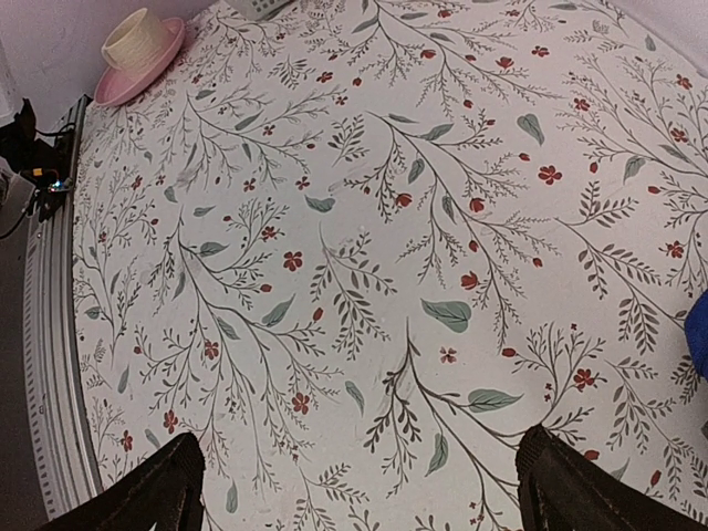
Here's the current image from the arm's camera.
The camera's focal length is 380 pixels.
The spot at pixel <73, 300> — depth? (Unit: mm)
360 mm.
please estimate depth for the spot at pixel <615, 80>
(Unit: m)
Approximately 0.250 m.
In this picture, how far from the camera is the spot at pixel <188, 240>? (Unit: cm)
32.5 cm.
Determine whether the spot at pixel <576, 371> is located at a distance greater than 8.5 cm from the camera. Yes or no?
Yes.
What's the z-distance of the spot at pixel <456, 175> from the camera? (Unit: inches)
Roughly 10.4 in from the viewpoint.
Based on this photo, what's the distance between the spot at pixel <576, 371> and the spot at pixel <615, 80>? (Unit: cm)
Approximately 25.2 cm.
